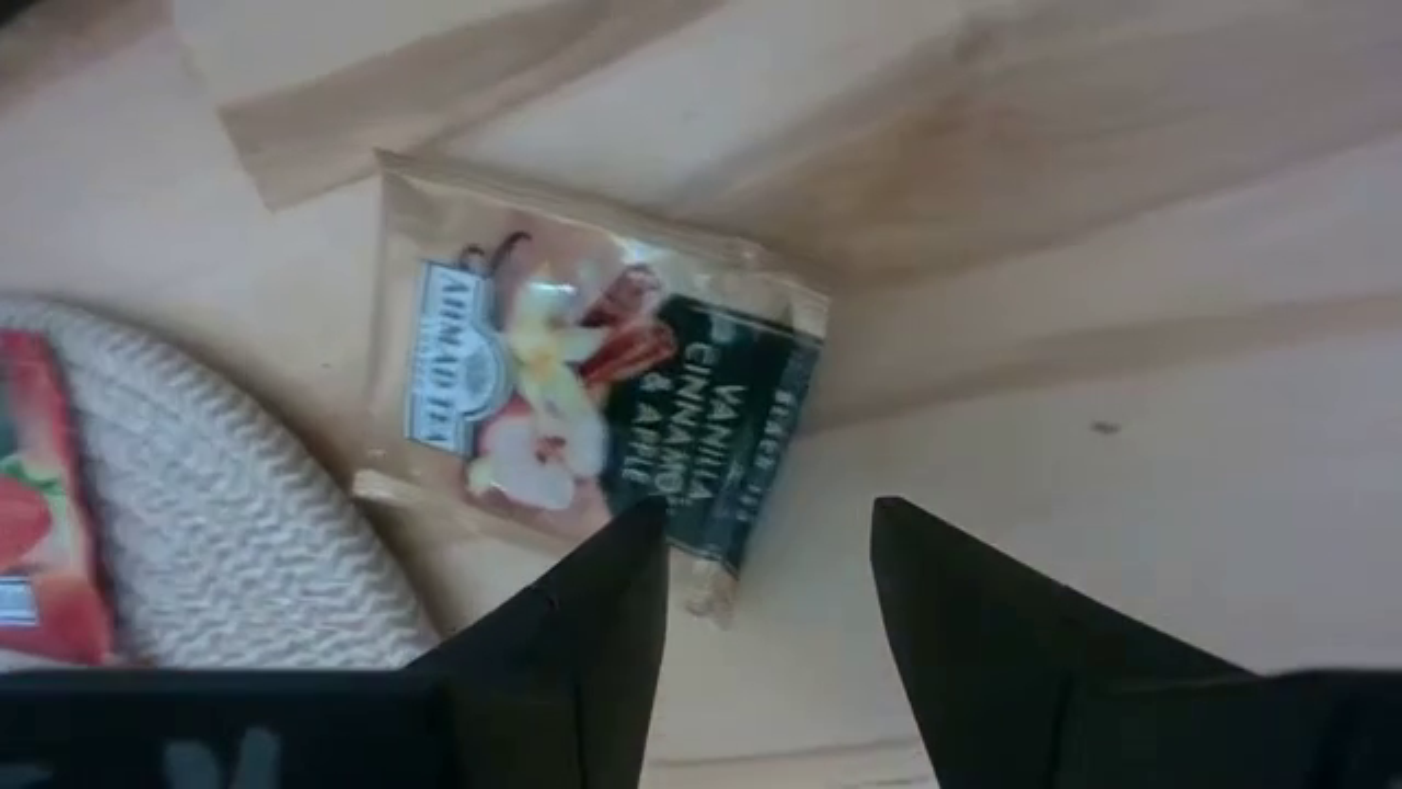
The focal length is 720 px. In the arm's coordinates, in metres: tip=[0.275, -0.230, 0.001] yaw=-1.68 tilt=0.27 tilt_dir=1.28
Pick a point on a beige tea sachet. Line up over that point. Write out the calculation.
Beige tea sachet: pixel (585, 378)
Spot straight below the gripper: (782, 494)
Gap right in the image: about -0.033 m
Gap up in the image: about 0.018 m
Image right, in the arm's axes = (cos(yaw), sin(yaw)) = (cos(-1.68), sin(-1.68)) = (-0.109, -0.994)
Image up, in the arm's axes = (-sin(yaw), cos(yaw)) = (0.994, -0.109)
Move = gap right * image right + gap up * image up = -0.033 * (-0.109, -0.994) + 0.018 * (0.994, -0.109) = (0.021, 0.031) m
Goal = tip + move = (0.275, -0.230) + (0.021, 0.031) = (0.296, -0.199) m
Length of the move = sqrt(0.021^2 + 0.031^2) = 0.037 m
Lined up to begin with (within 0.02 m)? 0.037 >= 0.02, so no
